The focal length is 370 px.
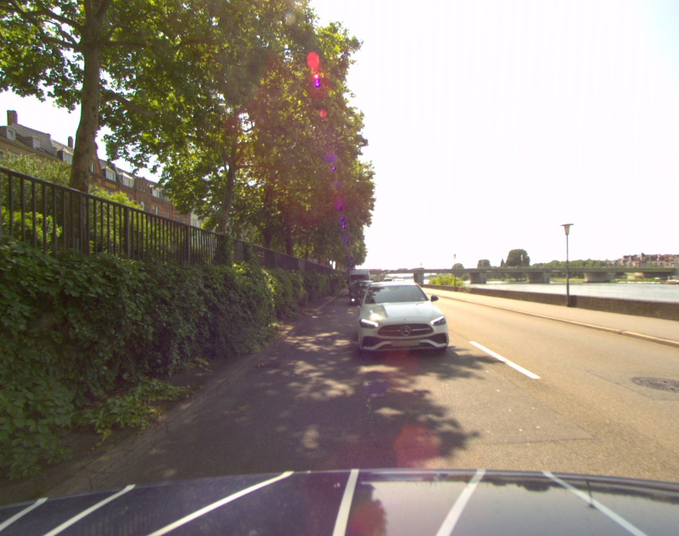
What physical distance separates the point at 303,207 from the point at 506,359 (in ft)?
60.2

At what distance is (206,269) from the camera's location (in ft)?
27.7

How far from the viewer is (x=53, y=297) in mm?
3668

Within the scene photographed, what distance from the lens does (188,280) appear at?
23.0 feet

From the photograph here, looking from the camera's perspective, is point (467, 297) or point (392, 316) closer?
point (392, 316)

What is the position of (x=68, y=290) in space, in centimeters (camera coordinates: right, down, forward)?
(-268, 23, 382)

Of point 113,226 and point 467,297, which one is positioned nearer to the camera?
point 113,226

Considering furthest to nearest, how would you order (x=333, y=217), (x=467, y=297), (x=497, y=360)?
(x=333, y=217), (x=467, y=297), (x=497, y=360)

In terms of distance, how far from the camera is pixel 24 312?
3682mm

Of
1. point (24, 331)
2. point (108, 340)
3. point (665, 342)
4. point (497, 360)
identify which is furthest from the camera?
point (665, 342)

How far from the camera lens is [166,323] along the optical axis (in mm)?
5540

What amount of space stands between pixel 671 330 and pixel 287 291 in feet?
39.4

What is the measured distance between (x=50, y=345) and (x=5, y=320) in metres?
0.76

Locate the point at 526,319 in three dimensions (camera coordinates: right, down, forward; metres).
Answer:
(7.57, 2.07, 14.66)

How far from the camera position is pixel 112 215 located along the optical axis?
17.6ft

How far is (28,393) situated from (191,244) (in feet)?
15.0

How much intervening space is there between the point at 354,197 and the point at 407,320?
19836 millimetres

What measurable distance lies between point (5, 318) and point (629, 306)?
665 inches

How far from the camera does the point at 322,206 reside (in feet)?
79.3

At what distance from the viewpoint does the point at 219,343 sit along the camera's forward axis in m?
7.04

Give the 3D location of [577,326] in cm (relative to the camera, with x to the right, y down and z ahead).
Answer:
(772, 189, 1169)

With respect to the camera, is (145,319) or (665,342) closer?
(145,319)

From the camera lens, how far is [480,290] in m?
30.4
